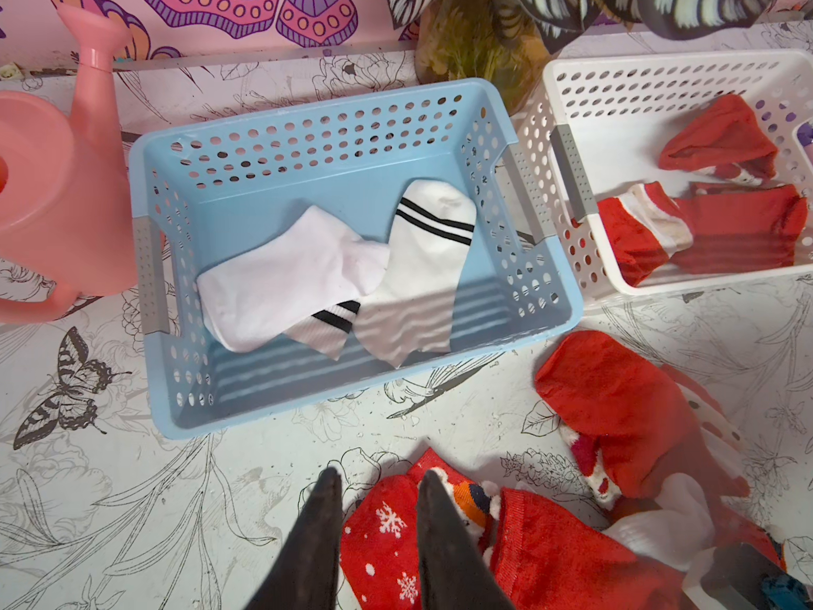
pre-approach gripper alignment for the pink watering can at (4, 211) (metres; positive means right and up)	[-0.22, +0.03]
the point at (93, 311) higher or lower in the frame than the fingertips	higher
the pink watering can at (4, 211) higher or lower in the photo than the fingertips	higher
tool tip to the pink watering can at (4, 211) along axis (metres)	0.14
